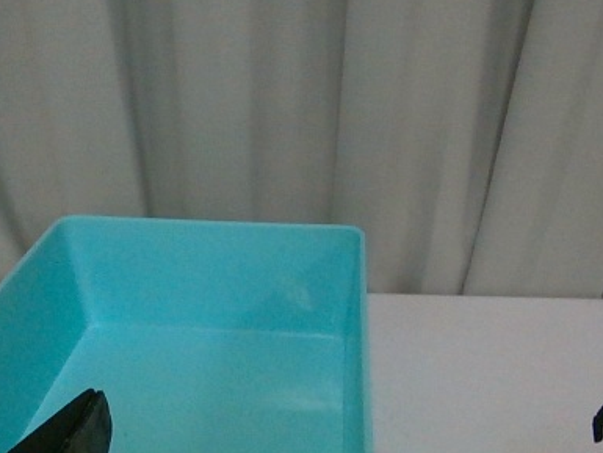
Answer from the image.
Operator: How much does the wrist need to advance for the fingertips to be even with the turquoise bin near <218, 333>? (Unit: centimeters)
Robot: 35.1
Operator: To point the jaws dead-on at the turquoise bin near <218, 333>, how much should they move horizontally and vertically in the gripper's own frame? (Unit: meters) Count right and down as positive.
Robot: (-0.073, 0.246)
